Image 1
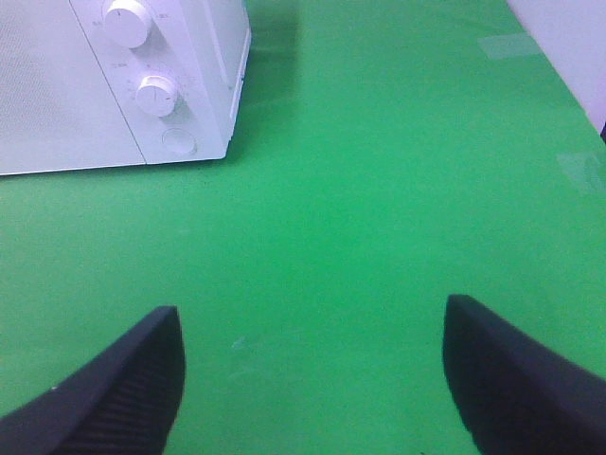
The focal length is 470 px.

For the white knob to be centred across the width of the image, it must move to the right.
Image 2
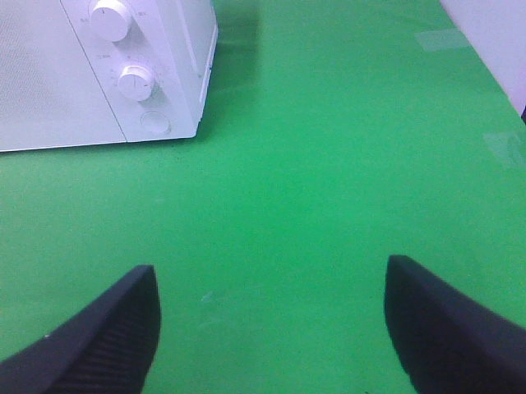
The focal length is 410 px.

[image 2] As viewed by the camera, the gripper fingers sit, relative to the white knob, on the right.
